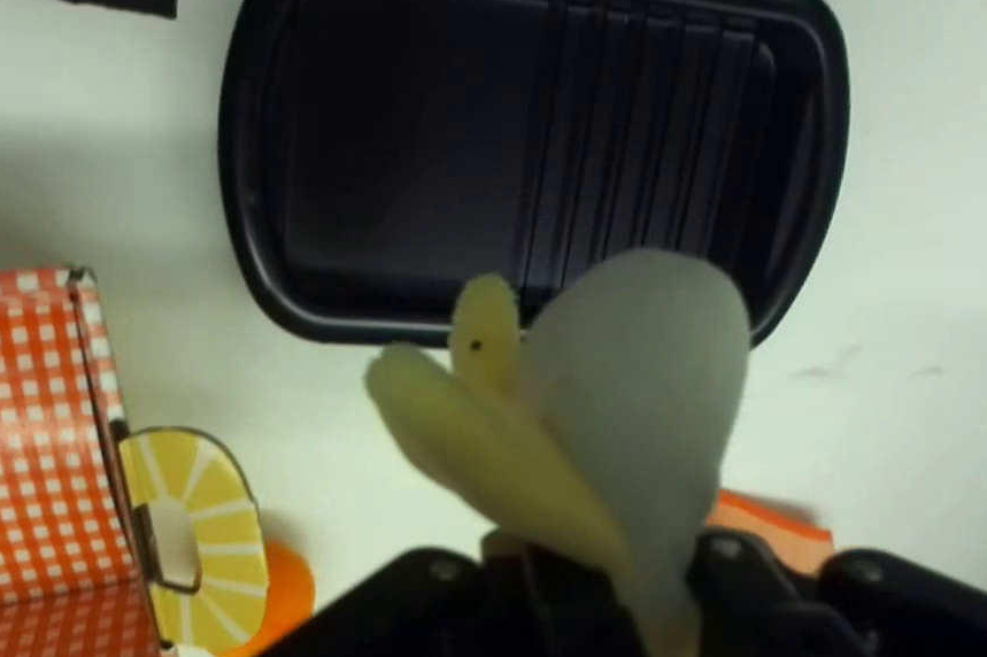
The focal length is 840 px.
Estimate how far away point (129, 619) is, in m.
0.360
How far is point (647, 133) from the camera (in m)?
0.360
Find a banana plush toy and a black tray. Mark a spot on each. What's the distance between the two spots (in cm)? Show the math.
Banana plush toy: pixel (573, 422), depth: about 13.3 cm
Black tray: pixel (471, 134), depth: about 34.6 cm
Offset across the image: about 11.5 cm
Depth offset = 34.6 - 13.3 = 21.3 cm
Distance = sqrt(offset across the image^2 + depth offset^2) = sqrt(11.5^2 + 21.3^2) = 24.2 cm
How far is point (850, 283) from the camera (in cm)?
40.8
